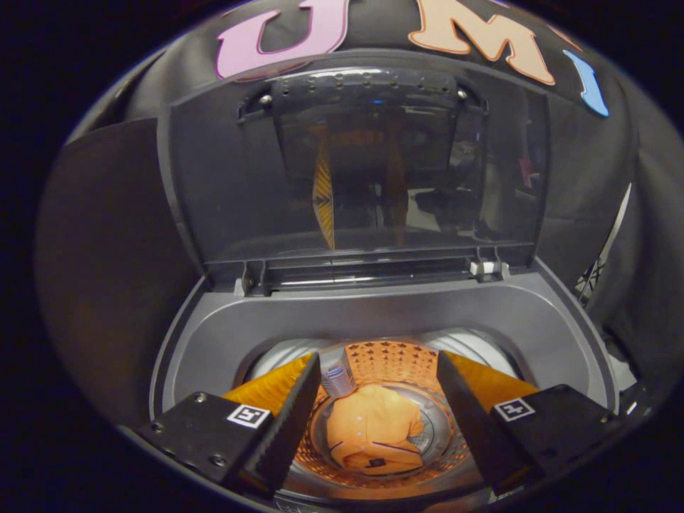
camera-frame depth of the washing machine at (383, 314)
The washing machine at (383, 314) sits about 0.194 metres away.
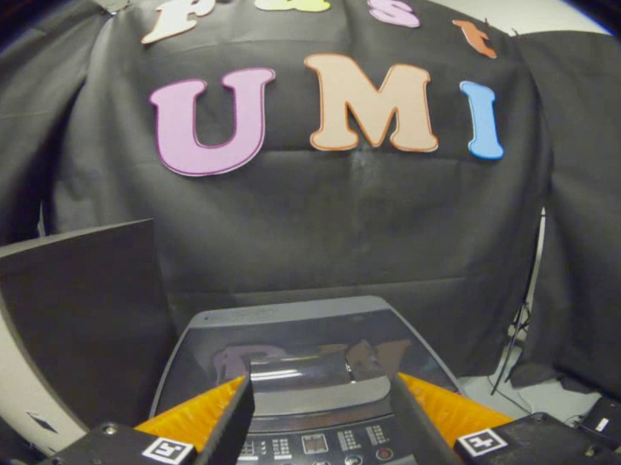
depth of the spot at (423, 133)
The spot at (423, 133) sits about 0.633 metres away.
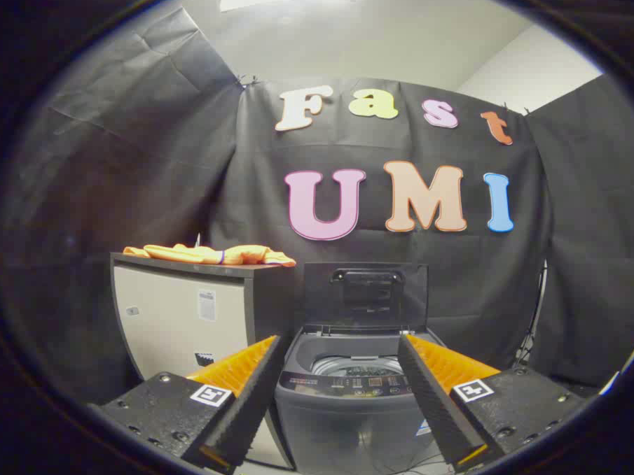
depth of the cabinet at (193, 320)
The cabinet at (193, 320) sits about 0.334 metres away.
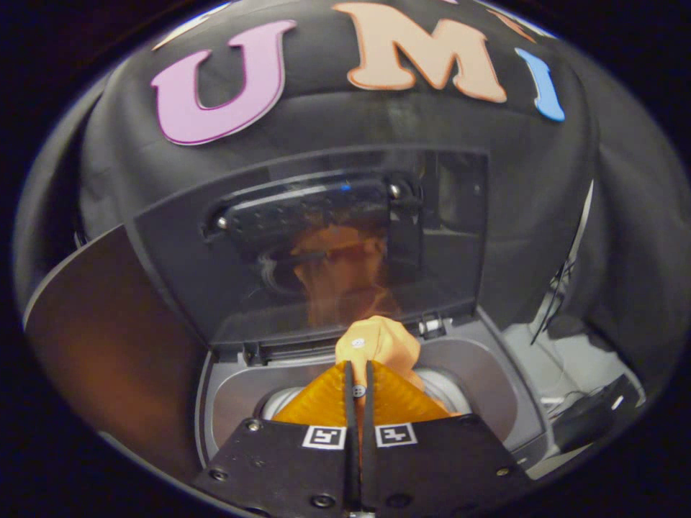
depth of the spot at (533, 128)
The spot at (533, 128) sits about 0.337 metres away.
